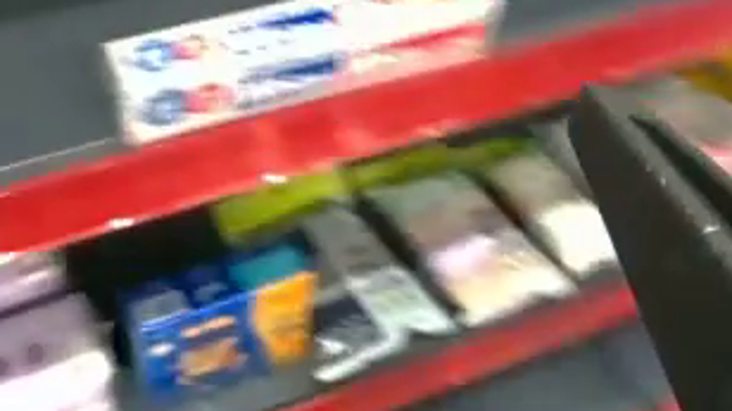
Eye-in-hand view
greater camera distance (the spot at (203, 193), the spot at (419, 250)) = The spot at (419, 250).
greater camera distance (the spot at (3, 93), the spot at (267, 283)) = The spot at (267, 283).
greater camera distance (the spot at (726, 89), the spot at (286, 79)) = The spot at (726, 89).
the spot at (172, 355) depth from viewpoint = 0.67 m.
